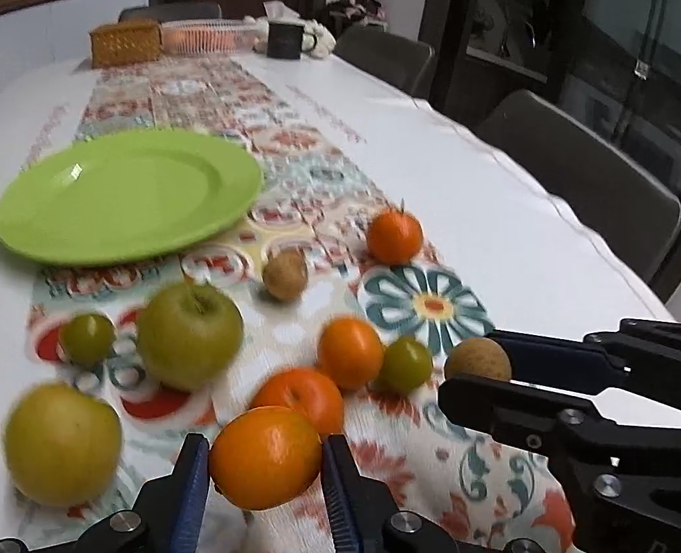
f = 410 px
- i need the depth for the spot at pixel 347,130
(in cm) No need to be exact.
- Close to 50 cm.
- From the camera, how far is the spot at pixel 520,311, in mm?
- Looks like 286 mm.
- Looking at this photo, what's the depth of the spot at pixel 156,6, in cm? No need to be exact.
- It's about 110 cm away.
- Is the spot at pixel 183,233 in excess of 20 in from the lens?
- No.
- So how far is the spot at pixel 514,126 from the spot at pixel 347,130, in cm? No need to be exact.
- Around 30 cm.
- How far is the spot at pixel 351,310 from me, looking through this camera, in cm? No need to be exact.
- It's 24 cm away.
